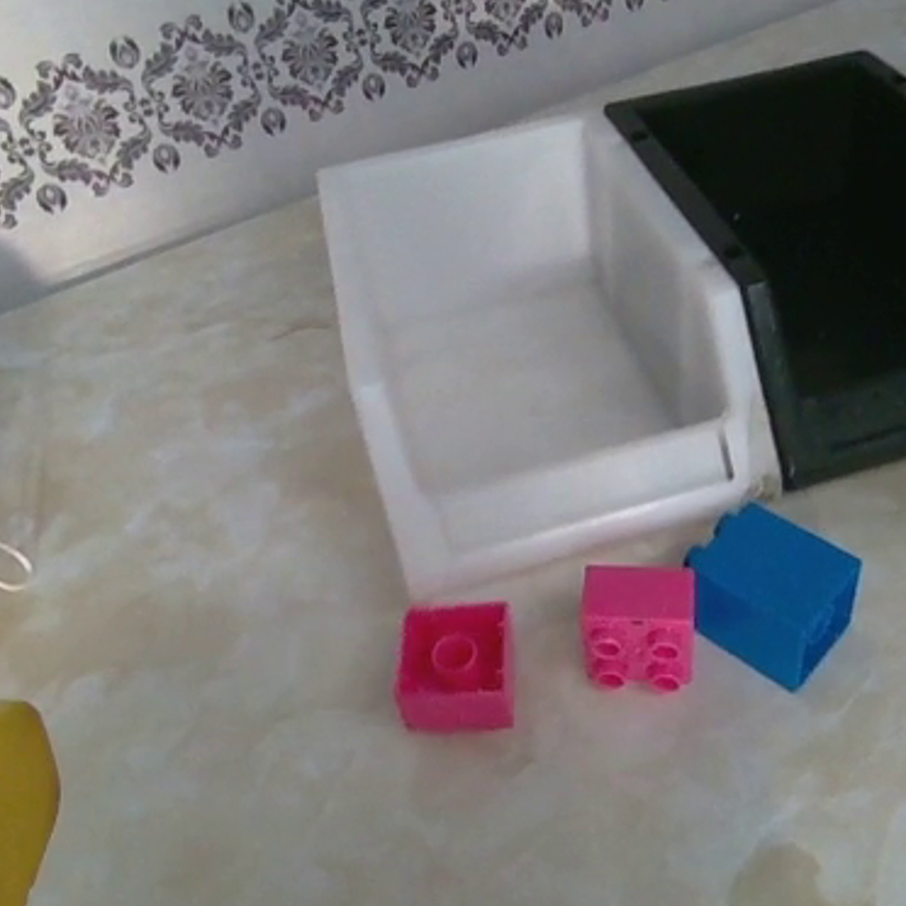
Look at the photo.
The real-world width of the pink brick at pixel x=639, y=610 is close to 3.0 cm.
Side to side, the width of the blue brick at pixel x=773, y=585 is about 4.7 cm.
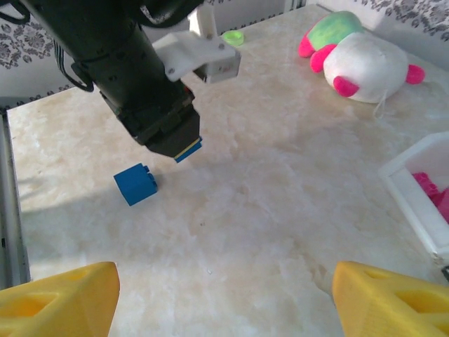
The real-world width of the blue lego at pixel x=136, y=182 is close to 4.2 cm.
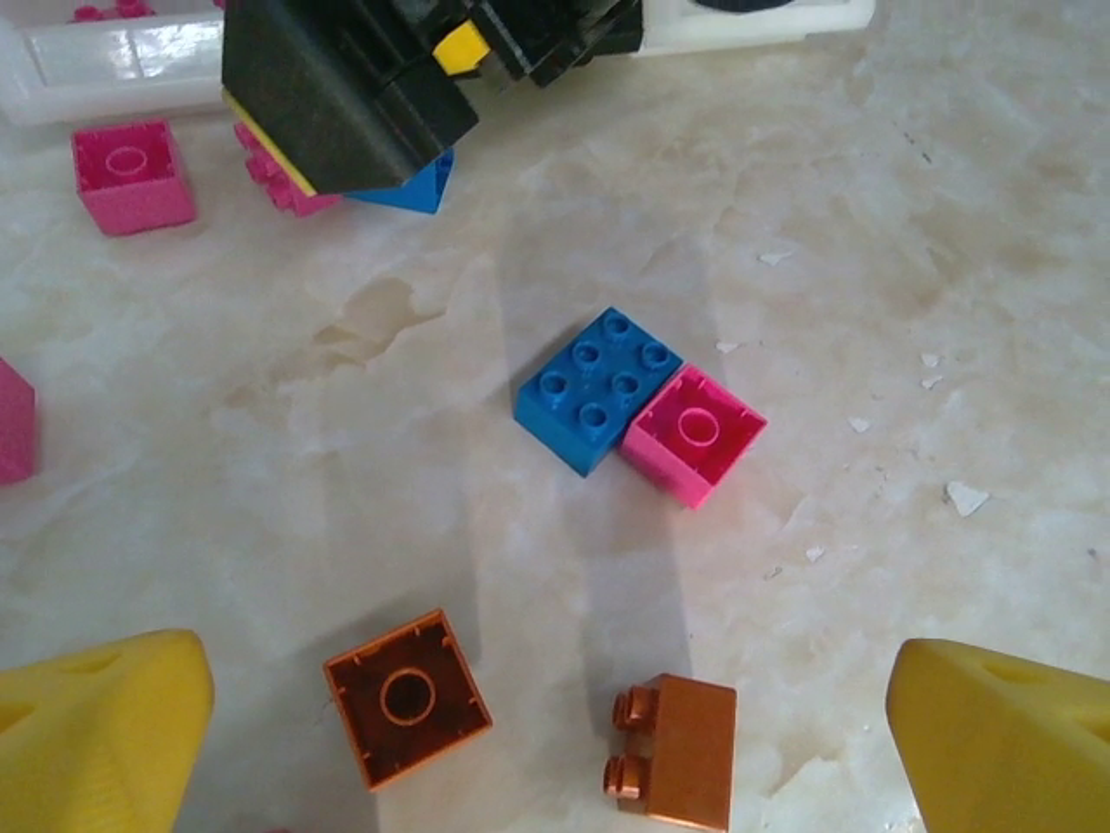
The real-world width of the pink lego at pixel x=696, y=429 is close to 3.1 cm.
